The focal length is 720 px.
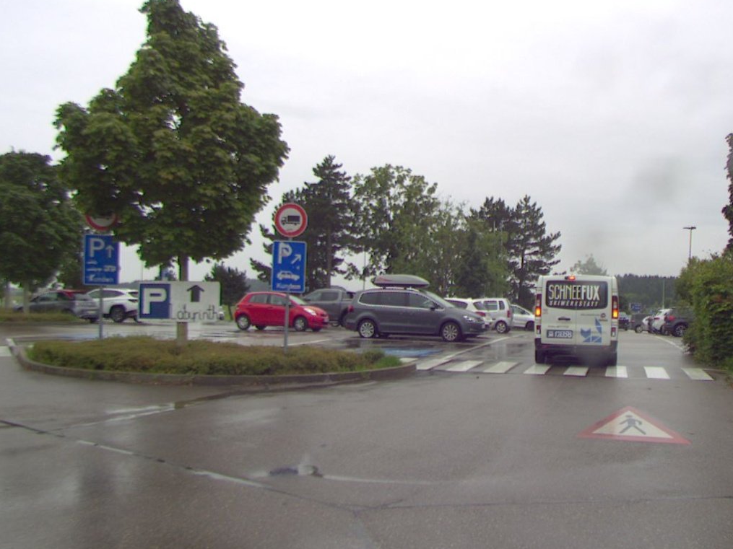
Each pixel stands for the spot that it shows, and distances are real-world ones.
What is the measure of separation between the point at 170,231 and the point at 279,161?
2.71 meters

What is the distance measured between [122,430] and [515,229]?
6046 cm

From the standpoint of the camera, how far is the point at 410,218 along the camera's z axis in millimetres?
68129

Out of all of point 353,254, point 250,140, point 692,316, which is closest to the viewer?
point 250,140

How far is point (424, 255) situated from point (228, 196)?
4789cm

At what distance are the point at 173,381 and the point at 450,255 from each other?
48736 mm

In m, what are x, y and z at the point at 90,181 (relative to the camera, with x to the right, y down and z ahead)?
(-4.54, -1.48, 12.65)

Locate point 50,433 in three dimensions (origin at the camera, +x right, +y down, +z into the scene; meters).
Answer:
(-3.18, 1.57, 7.70)

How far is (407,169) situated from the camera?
6791 cm

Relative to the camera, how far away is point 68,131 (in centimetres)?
1280

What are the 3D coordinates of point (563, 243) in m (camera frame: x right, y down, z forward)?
(18.82, -2.86, 66.84)

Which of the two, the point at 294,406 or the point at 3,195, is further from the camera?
the point at 3,195

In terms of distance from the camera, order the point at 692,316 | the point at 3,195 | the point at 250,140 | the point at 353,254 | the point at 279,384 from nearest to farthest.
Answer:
the point at 279,384 → the point at 250,140 → the point at 692,316 → the point at 3,195 → the point at 353,254

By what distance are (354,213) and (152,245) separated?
185ft

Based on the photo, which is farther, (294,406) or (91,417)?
(294,406)

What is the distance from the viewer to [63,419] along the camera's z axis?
850 centimetres

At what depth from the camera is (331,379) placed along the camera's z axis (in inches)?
477

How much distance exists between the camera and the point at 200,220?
15.1m

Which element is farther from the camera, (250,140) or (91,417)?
(250,140)

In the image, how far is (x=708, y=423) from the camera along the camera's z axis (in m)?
7.82

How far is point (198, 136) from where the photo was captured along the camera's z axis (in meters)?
12.5

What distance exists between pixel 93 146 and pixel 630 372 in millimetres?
10321

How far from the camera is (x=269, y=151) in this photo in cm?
1363
